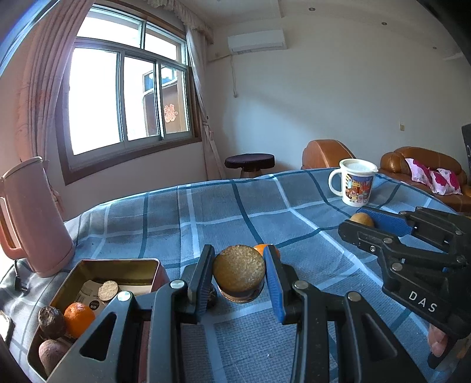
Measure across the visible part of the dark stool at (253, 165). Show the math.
Physical size ~ 58.1 cm
Edges: (225, 165), (274, 165)
Apparent size = 274 - 225 = 49 px
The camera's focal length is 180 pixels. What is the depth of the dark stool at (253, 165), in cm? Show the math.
Depth = focal length * physical size / apparent size = 180 * 58.1 / 49 = 213.4 cm
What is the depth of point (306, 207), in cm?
38.4
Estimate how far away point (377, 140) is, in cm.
188.7
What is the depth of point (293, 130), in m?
2.234
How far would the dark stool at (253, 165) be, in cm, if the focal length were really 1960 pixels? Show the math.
Depth = focal length * physical size / apparent size = 1960 * 58.1 / 49 = 2324.0 cm
